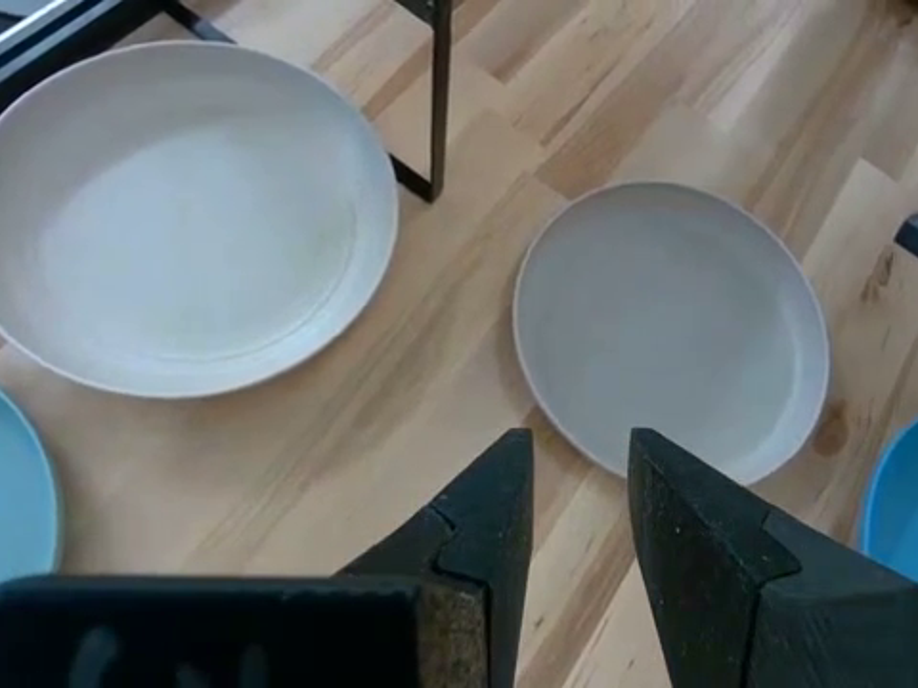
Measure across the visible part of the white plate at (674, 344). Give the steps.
Physical size: about 18.6 cm
Edges: (515, 321), (826, 341)
Apparent size = sqrt((826 - 515)^2 + (341 - 321)^2) = 312 px
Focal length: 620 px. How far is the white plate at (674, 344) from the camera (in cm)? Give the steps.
Distance = focal length * physical size / apparent size = 620 * 18.6 / 312 = 37.0 cm
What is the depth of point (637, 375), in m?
0.354
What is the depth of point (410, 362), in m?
0.332
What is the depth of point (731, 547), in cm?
6.6
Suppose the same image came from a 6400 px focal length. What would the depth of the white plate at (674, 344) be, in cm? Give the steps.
Distance = focal length * physical size / apparent size = 6400 * 18.6 / 312 = 381.5 cm
